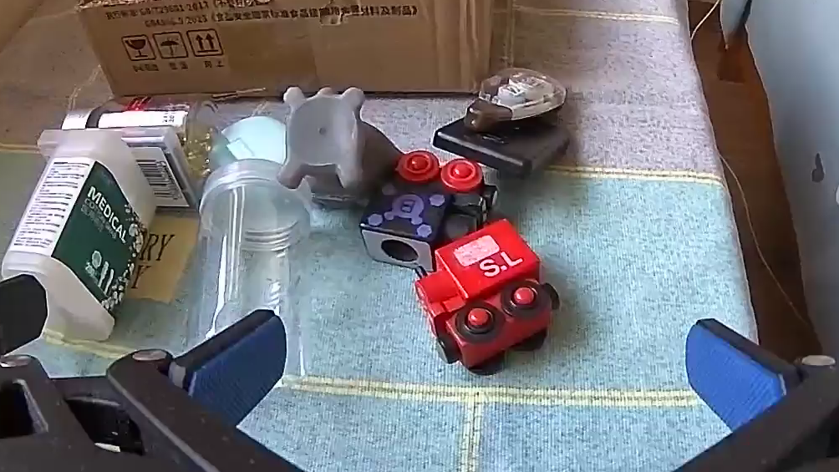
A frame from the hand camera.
Operator: Which half of the photo would you search to find the white medical bottle @ (79, 235), left or right?
(1) right
(2) left
Robot: 2
Operator: Does dragging the white medical bottle @ (79, 235) leftward take it away from the middle of the image?
(1) no
(2) yes
Robot: 2
Operator: If this photo were turned upside down, which would then appear higher in it: the red toy train or the grey plastic toy?
(1) the grey plastic toy
(2) the red toy train
Robot: 2
Operator: Horizontally in the camera view, the space between the grey plastic toy and the red toy train lies on which side of the grey plastic toy, left or right?
(1) right
(2) left
Robot: 1
Operator: In image coordinates where y increases downward, which object has the smaller y value: the white medical bottle @ (79, 235) or the grey plastic toy?
(1) the grey plastic toy
(2) the white medical bottle
Robot: 1
